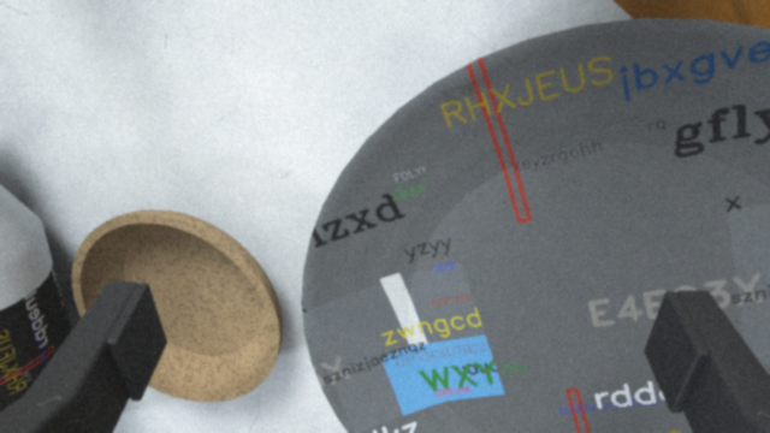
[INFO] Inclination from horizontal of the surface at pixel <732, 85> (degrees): 21°
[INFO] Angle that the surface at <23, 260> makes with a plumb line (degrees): 3°
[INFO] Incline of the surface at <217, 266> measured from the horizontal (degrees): 0°
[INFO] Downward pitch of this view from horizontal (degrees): 61°
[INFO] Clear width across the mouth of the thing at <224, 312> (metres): 0.07 metres
